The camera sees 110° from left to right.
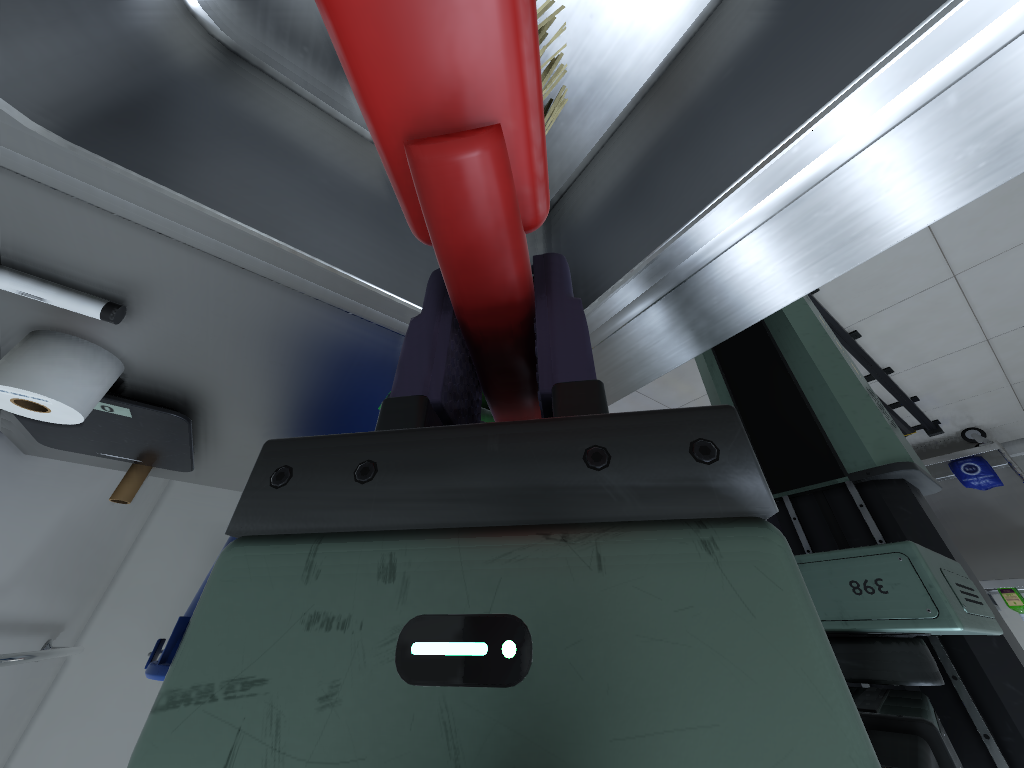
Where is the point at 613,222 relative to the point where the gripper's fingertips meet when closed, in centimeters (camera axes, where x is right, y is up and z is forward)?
(8.7, 10.7, 17.3)

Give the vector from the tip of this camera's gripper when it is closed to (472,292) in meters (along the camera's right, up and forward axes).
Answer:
(-0.008, -0.005, -0.038)

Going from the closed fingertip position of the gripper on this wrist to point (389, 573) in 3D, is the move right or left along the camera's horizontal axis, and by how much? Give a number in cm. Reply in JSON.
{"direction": "left", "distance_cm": 1.7}

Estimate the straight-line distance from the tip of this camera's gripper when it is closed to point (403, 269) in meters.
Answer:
0.210

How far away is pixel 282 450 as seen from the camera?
7.4cm

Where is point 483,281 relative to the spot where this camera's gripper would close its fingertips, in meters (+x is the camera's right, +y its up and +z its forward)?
(-0.005, -0.003, -0.041)

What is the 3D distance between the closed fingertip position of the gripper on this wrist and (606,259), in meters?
0.198

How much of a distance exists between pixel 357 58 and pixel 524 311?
5.8 cm

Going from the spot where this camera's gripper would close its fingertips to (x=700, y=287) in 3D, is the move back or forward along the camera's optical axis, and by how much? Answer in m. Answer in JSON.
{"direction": "forward", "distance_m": 0.150}

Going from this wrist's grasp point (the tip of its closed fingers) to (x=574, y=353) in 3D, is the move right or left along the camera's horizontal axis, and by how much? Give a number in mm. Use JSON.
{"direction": "right", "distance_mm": 17}

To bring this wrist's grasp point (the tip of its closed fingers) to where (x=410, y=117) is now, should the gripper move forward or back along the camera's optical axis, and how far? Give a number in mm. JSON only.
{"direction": "back", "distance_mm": 62}

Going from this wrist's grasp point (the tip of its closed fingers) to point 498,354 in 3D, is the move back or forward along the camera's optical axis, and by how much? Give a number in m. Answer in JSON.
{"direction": "back", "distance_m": 0.021}

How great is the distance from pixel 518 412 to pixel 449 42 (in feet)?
0.319

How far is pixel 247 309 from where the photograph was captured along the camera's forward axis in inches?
11.92

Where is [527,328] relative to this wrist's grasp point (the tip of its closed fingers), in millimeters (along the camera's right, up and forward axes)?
(7, -13, -27)

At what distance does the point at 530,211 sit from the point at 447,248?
0.021m

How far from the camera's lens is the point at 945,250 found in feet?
4.154

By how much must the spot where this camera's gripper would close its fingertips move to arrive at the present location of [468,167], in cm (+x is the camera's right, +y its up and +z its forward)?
(-0.6, 1.3, -6.0)

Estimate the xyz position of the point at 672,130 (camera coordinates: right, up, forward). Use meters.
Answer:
(0.122, 0.193, 0.273)

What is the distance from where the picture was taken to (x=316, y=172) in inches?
11.59
